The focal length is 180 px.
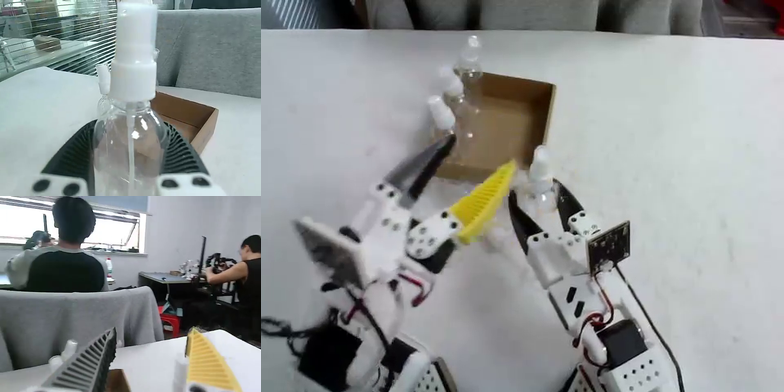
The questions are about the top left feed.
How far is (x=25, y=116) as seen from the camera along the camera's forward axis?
48.4cm

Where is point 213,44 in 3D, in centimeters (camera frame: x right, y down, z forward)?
(19.6, -13.0, 45.5)

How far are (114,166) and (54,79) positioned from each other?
669mm

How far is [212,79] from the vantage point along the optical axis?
49.8 cm

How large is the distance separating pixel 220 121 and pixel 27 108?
0.505m

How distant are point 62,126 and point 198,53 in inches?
15.14

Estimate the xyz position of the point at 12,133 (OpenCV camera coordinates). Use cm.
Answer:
(-27.8, 8.0, 42.1)

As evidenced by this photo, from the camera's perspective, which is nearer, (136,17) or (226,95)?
(136,17)

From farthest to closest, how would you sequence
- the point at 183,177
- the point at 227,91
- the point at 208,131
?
the point at 227,91
the point at 208,131
the point at 183,177

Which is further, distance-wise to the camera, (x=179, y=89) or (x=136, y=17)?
(x=179, y=89)

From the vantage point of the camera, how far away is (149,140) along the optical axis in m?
0.108

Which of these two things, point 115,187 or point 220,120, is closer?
point 115,187

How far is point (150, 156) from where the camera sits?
0.354 feet

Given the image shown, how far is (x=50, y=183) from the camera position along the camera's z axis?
7.6 cm

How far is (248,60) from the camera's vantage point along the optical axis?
426 millimetres

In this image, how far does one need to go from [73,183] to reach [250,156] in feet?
1.105

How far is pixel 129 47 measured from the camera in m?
0.094

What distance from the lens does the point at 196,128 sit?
379mm

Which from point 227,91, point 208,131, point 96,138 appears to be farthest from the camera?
point 227,91

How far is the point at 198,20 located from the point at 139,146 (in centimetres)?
43.1

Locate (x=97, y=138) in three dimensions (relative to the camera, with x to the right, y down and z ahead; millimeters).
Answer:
(-22, 25, 113)

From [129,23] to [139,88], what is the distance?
0.108 ft

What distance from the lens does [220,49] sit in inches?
17.77
